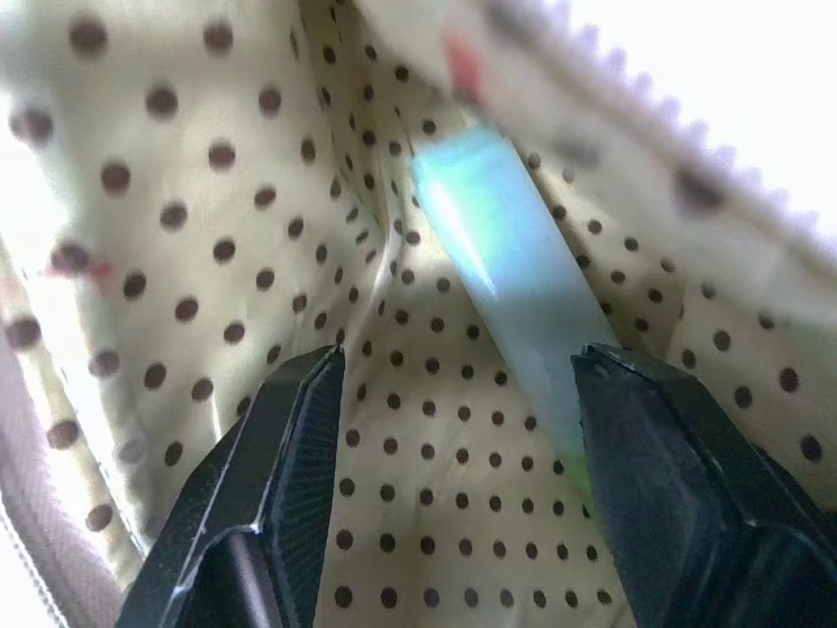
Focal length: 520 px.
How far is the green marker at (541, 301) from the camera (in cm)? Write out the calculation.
Actual size ≈ 2.6 cm
Edges: (490, 330), (585, 278)
Size in pixels = √((585 − 490)² + (330 − 278)²) = 108 px
Distance = focal length × actual size / size in pixels = 520 × 2.6 / 108 = 12.5 cm
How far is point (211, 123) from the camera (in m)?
0.074
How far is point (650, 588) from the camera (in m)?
0.072
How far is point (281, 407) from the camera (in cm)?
7.3
